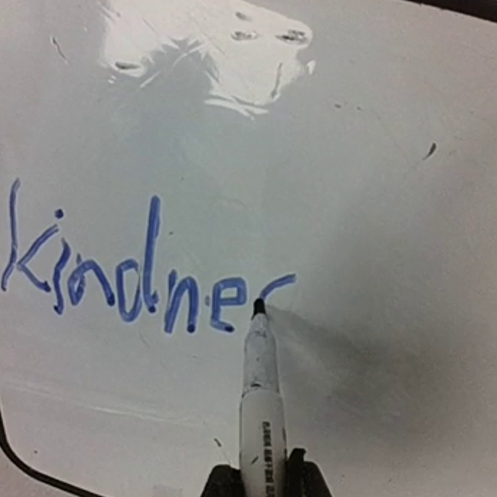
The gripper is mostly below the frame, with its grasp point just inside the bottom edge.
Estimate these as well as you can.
Determine if the end effector, advanced 3 inches along its pointing direction, would still be short of the small black-framed whiteboard at [459, 252]. (yes/no)
No

How far should the hand move laterally to line up with the small black-framed whiteboard at [459, 252] (inches)? Number only. Count right as positive.
+1.9

The small black-framed whiteboard at [459, 252] relative to the end effector axis, up/down, as seen from the wrist camera (inches)? Number only. Positive means down.
-1.2

Give me the depth of the white marker at [261, 394]. Use inches. Number only.
4.1

To point the jaws dead-on at the white marker at [261, 394], how much should they move horizontally and vertically in the tool frame (inches)? Number only. Positive means right and down.
-0.1, -0.4

